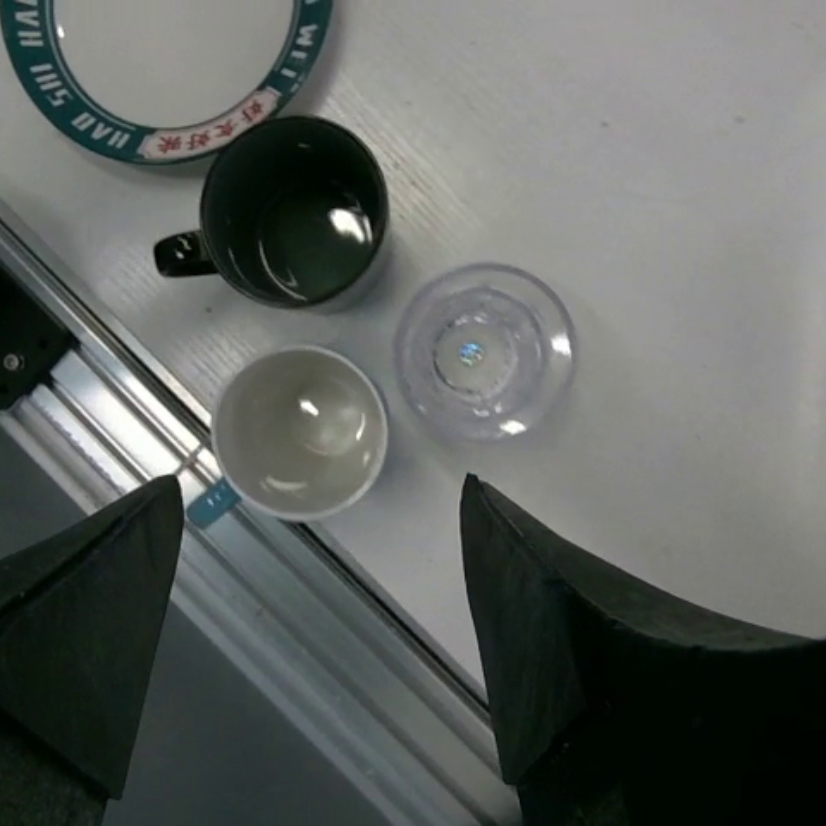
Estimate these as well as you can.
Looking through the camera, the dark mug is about 15in away.
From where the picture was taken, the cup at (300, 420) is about 14in away.
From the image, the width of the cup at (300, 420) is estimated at 3in.
